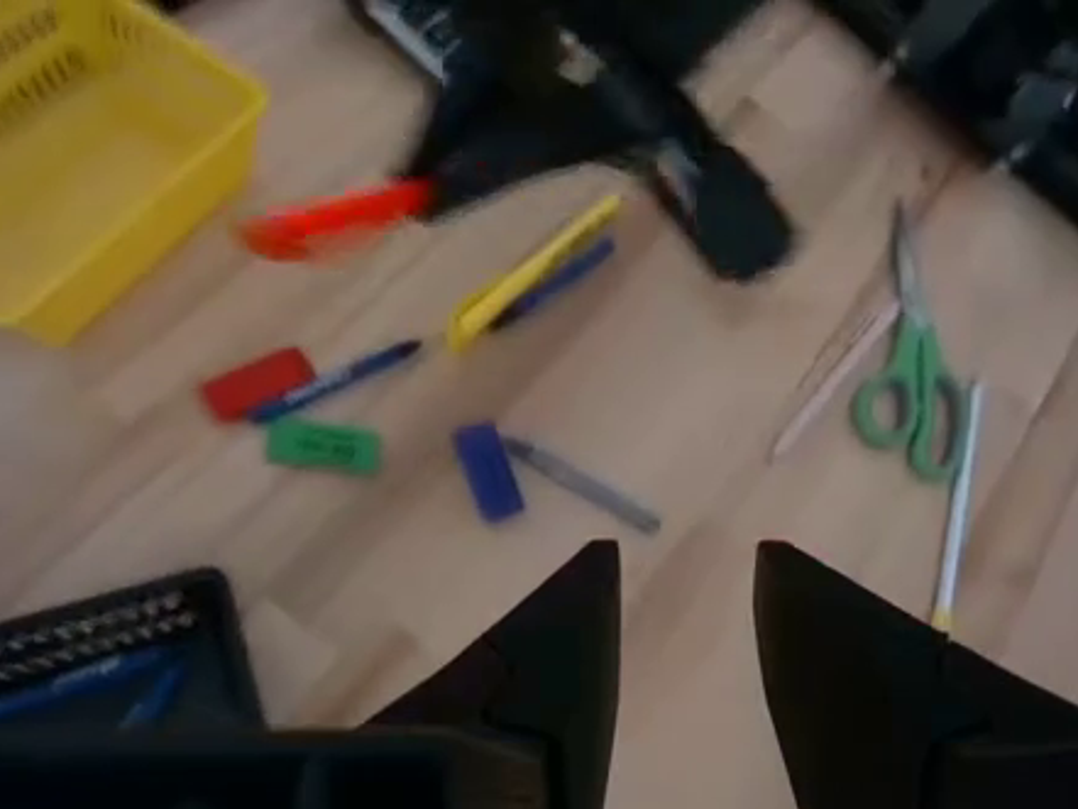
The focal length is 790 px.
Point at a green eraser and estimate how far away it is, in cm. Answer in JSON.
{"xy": [306, 443], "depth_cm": 36.2}
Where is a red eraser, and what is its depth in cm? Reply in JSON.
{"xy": [267, 377], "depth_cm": 36.6}
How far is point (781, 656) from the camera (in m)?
0.091
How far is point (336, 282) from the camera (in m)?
0.397
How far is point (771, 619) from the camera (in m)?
0.093
